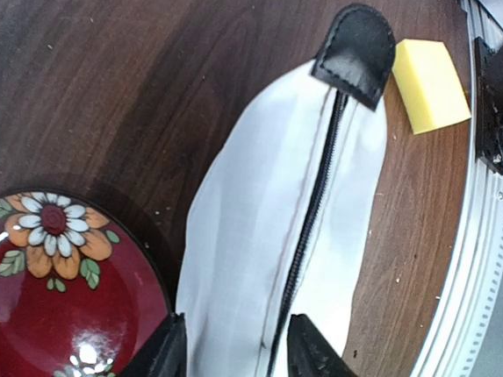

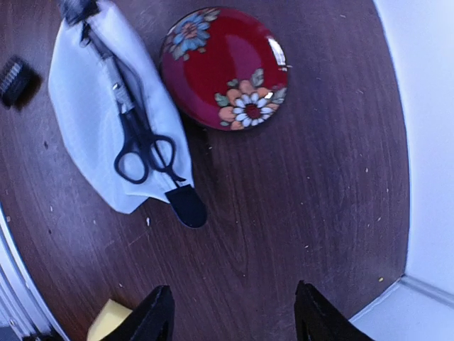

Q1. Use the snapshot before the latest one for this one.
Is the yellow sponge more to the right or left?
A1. right

